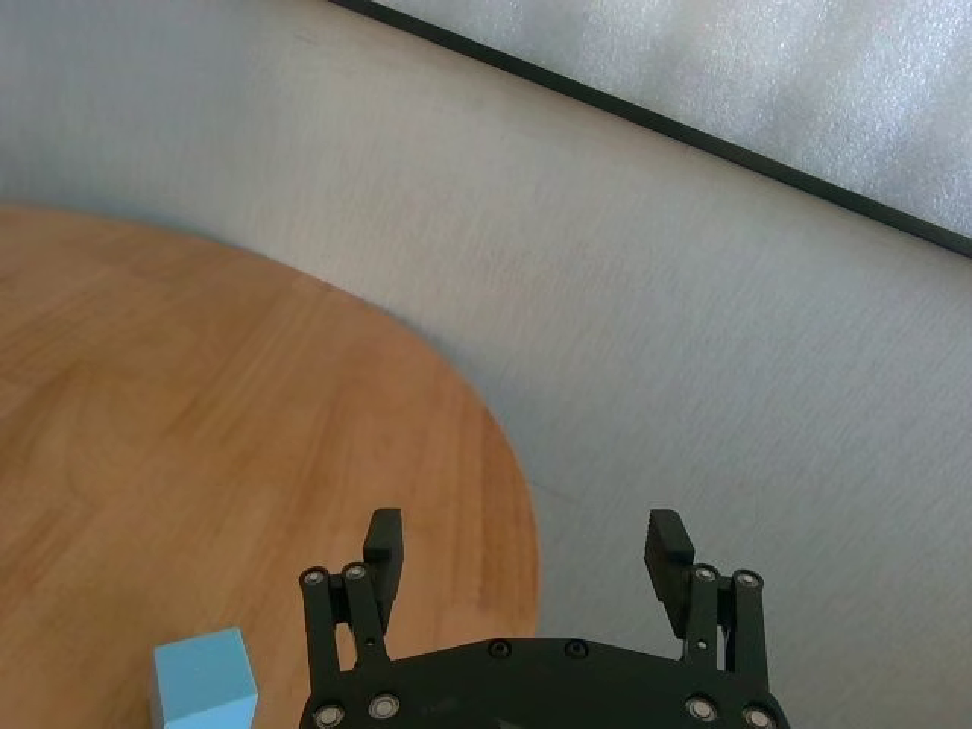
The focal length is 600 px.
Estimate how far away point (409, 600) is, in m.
0.306
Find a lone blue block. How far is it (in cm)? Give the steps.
Location: (202, 682)
Opposite edges: (154, 678), (254, 678)
Span in pixels = 254 - 154 = 100 px
Real span ≈ 3.3 cm
Depth = focal length × real span / span in pixels = 600 × 3.3 / 100 = 19.8 cm
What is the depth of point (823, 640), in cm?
61.7
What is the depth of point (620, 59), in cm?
43.6
